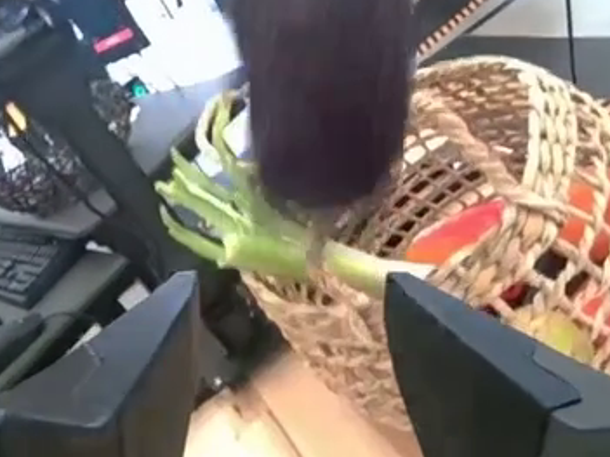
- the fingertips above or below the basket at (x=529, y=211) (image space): Below.
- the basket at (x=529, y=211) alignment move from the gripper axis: Right: 148 mm / down: 62 mm.
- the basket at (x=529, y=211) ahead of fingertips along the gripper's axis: 196 mm.
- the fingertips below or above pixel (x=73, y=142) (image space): Below.
